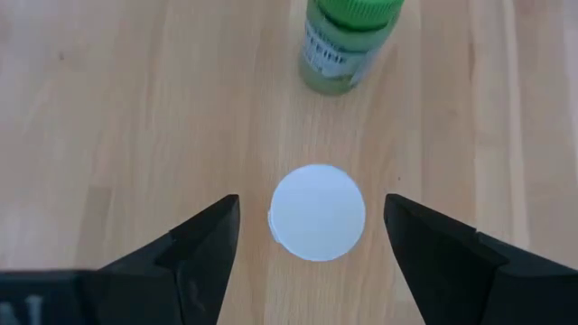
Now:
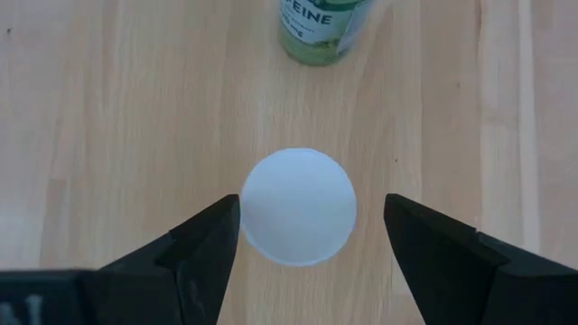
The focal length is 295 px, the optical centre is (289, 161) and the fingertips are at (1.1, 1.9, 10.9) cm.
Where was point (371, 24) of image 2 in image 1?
[379, 64]
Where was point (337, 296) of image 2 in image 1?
[346, 296]
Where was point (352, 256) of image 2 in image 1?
[360, 260]
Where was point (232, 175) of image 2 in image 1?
[256, 187]
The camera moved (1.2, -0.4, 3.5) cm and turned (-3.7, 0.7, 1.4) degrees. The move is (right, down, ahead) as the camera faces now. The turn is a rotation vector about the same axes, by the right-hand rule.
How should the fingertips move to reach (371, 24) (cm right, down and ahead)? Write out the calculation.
Match in image 1: (379, 64)
Lens distortion: small, but the parallax is too slight for a reliable depth
Depth ≈ 24.2 cm
Right of the camera ≈ 6.8 cm
Down from the camera ≈ -11.4 cm
Offset = (right, down, depth) - fingertips = (6.8, -11.4, 24.2) - (1.1, 1.9, 10.9) = (5.7, -13.3, 13.3) cm
Between the fingers? no
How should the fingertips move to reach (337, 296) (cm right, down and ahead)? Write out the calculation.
Match in image 1: (346, 296)
Lens distortion: small
Without the rotation = (346, 296) rotated by (3.7, -0.7, -1.4) degrees = (344, 272)
Disparity in y = 272 - 296 = -24 px
Pixels from centre = 272 - 161 = 111 px
Depth = (focal length × move down - pixels from centre × move ahead) / disparity = (295 × (-0.4) - 111 × 3.5) / (-24) = (-118 - 388.5) / (-24) = -506.5 / (-24) = 21.1 cm
Right of the camera = (x - centre x) × depth / focal length = (337 - 289) × 21.1 / 295 = 3.4 cm
Down from the camera = (y - centre y) × depth / focal length = (296 - 161) × 21.1 / 295 = 9.7 cm
Offset = (right, down, depth) - fingertips = (3.4, 9.7, 21.1) - (1.1, 1.9, 10.9) = (2.3, 7.8, 10.2) cm
Between the fingers? no
